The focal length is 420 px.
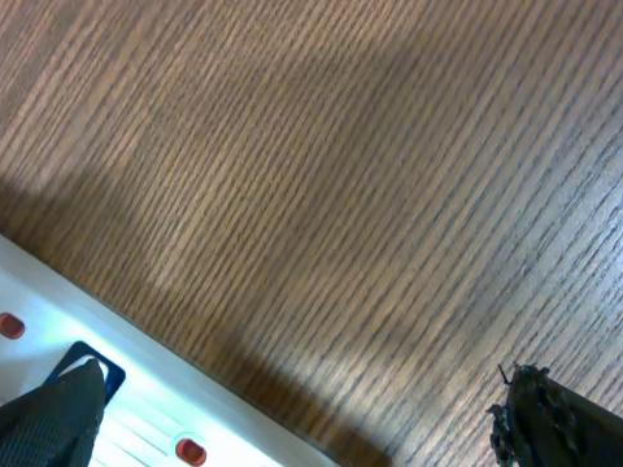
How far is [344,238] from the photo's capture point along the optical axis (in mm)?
115

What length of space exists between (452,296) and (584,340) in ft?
0.12

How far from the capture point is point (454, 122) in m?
0.11

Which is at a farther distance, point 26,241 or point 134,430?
point 26,241

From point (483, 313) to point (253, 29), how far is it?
0.327ft

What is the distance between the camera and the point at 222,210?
11.7 cm

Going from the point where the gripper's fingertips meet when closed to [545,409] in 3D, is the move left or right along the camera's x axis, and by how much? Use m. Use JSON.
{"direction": "right", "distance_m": 0.047}

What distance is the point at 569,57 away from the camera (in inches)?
4.33

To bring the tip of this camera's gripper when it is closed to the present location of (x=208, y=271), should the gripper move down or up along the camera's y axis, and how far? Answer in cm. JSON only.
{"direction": "up", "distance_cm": 2.4}

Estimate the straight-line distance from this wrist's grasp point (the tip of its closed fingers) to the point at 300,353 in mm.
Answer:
22

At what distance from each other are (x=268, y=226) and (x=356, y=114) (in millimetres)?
39

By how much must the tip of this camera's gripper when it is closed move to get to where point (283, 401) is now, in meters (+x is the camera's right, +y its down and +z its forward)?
(-0.006, 0.013, 0.023)

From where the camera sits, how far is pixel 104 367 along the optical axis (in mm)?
102

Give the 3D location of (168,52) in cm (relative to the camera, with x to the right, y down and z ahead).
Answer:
(-4.0, -5.1, 11.7)

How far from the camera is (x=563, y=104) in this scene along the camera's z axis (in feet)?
0.36

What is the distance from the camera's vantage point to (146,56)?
0.12 m

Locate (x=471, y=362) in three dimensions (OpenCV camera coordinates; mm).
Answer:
(43, 35, 114)

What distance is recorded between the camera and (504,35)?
11.1 cm

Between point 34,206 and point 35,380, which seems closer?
point 35,380

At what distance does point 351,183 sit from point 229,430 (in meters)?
0.07

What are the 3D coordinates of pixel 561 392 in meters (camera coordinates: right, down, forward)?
(0.046, 0.030, 0.078)

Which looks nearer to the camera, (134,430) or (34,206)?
(134,430)

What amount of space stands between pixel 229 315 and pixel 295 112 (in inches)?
2.34

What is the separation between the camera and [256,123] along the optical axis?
116 mm

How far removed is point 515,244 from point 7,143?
147mm
